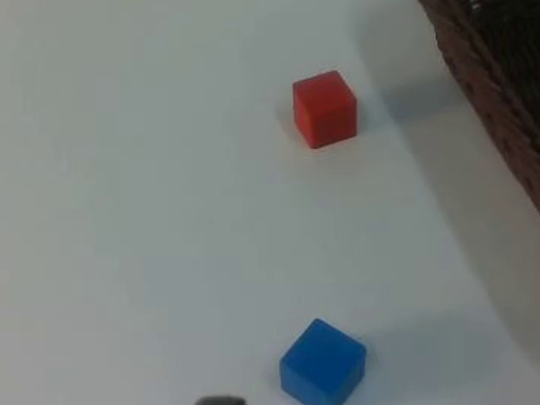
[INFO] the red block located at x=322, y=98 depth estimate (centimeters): 52.5
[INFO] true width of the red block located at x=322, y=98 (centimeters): 3.6
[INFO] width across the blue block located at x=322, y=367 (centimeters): 3.3
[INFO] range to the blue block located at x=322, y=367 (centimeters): 41.8
